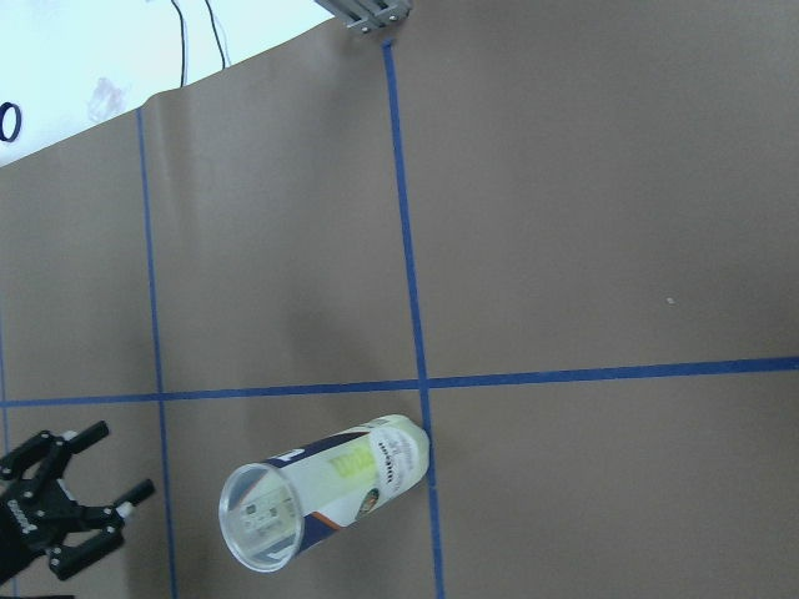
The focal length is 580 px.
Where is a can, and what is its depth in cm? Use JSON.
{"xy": [306, 489], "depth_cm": 41.3}
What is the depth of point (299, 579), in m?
0.662
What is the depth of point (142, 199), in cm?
79.1
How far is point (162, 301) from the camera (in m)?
0.773
